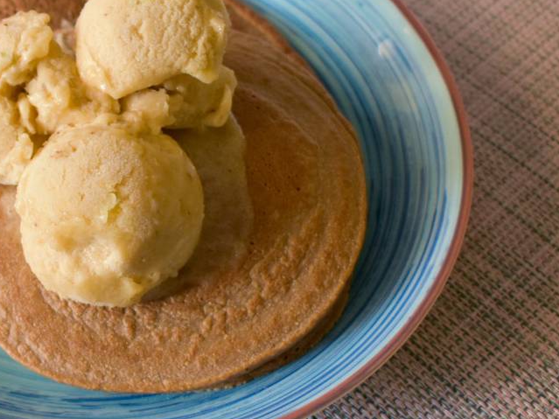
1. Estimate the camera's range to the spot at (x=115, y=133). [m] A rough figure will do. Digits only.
0.36
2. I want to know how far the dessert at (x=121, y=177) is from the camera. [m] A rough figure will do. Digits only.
0.36
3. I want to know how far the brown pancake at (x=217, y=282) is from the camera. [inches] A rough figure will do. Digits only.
15
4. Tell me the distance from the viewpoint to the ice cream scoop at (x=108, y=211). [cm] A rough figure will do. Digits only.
36
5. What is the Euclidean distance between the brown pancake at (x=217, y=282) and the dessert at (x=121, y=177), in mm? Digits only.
50
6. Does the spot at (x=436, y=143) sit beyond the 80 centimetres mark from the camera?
nope
